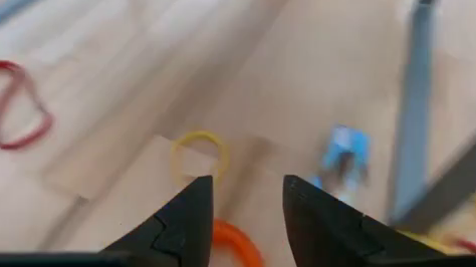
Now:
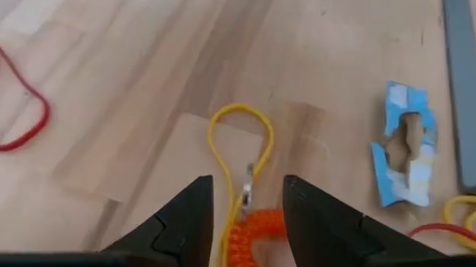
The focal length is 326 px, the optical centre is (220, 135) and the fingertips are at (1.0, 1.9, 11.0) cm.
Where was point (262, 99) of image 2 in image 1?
[223, 130]
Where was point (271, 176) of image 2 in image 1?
[218, 193]
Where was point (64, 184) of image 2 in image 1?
[47, 181]
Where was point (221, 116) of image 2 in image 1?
[186, 140]
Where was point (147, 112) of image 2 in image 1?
[126, 131]
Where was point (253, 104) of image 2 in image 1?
[215, 133]
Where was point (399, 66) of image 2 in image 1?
[349, 115]
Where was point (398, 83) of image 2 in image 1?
[344, 126]
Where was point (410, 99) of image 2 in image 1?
[351, 141]
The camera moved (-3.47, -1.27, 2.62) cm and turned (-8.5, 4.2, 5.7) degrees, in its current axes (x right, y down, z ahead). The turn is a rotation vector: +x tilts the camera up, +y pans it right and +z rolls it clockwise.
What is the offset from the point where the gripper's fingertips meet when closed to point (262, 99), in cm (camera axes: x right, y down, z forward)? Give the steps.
Same point in image 1: (223, 130)
Lens distortion: small
Without the rotation = (223, 130) rotated by (8.5, -4.2, -5.7) degrees = (196, 82)
Parallax in x = 196 - 262 = -66 px
Pixels from centre = 196 - 220 = -24 px
Depth = (focal length * move right - pixels from centre * move ahead) / parallax = (326 * (-3.47) - (-24) * 2.62) / (-66) = (-1131.22 - (-62.88)) / (-66) = -1068.34 / (-66) = 16.2 cm
Right of the camera = (x - centre x) * depth / focal length = (262 - 220) * 16.2 / 326 = 2.1 cm
Down from the camera = (y - centre y) * depth / focal length = (99 - 135) * 16.2 / 326 = -1.8 cm
From the fingertips = (right, down, depth) - fingertips = (2.1, -1.8, 16.2) - (1.0, 1.9, 11.0) = (1.1, -3.7, 5.2) cm
If I closed now, would that point be between the fingertips? no
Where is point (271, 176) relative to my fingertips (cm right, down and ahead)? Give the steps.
Same point in image 1: (218, 193)
Lens distortion: small
Without the rotation = (218, 193) rotated by (8.5, -4.2, -5.7) degrees = (198, 145)
Parallax in x = 198 - 271 = -73 px
Pixels from centre = 198 - 220 = -22 px
Depth = (focal length * move right - pixels from centre * move ahead) / parallax = (326 * (-3.47) - (-22) * 2.62) / (-73) = (-1131.22 - (-57.64)) / (-73) = -1073.58 / (-73) = 14.7 cm
Right of the camera = (x - centre x) * depth / focal length = (271 - 220) * 14.7 / 326 = 2.3 cm
Down from the camera = (y - centre y) * depth / focal length = (176 - 135) * 14.7 / 326 = 1.8 cm
From the fingertips = (right, down, depth) - fingertips = (2.3, 1.8, 14.7) - (1.0, 1.9, 11.0) = (1.3, -0.1, 3.7) cm
If I closed now, would that point be between the fingertips? no
